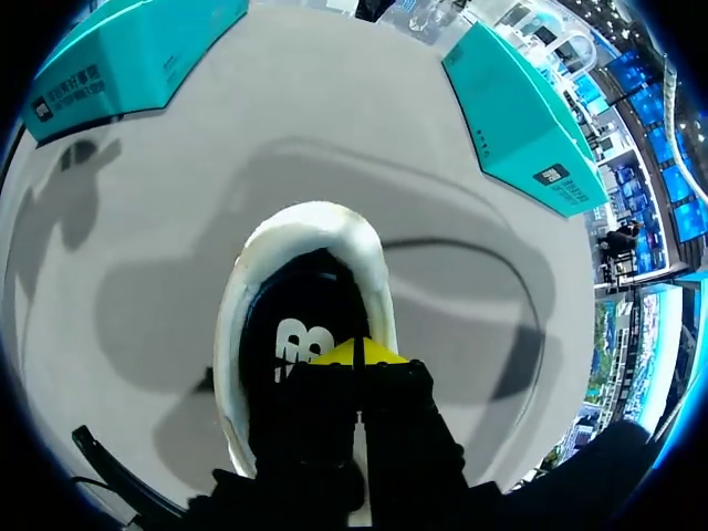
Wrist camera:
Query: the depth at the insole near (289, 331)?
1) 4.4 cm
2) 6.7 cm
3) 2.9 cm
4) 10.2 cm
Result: 4
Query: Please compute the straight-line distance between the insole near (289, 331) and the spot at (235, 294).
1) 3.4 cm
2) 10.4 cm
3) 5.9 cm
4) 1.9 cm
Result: 1
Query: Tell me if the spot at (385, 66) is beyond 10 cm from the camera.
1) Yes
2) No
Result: 1
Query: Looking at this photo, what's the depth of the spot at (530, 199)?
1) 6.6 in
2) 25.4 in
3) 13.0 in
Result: 3
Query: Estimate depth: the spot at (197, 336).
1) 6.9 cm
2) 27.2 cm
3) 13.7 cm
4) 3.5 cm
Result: 3
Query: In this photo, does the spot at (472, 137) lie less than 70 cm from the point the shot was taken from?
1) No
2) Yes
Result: 2
